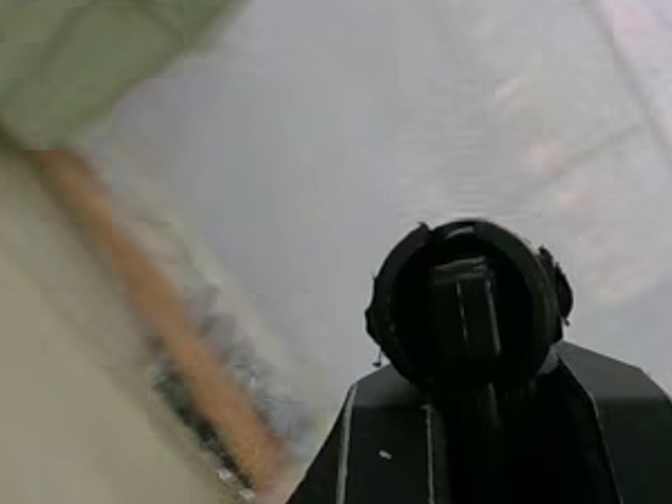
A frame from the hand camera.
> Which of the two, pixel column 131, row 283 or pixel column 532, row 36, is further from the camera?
pixel column 532, row 36
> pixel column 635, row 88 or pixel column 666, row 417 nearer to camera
pixel column 666, row 417
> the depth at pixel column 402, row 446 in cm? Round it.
7
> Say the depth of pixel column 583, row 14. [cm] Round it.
67
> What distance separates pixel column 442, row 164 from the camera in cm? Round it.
70
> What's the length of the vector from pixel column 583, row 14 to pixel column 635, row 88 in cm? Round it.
7
